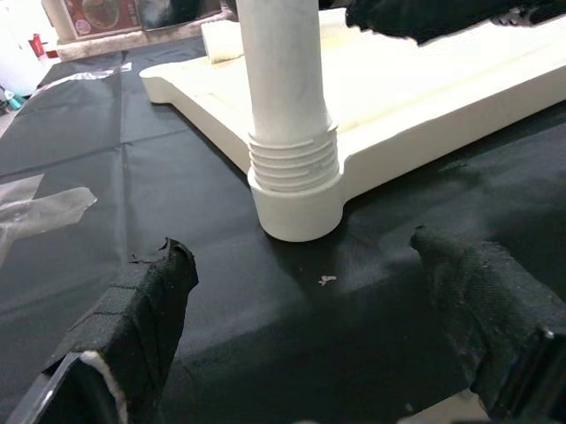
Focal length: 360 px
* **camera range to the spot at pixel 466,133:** 0.24 metres
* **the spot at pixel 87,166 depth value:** 0.33 metres
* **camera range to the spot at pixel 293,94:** 0.16 metres
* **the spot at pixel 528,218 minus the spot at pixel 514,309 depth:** 0.13 metres
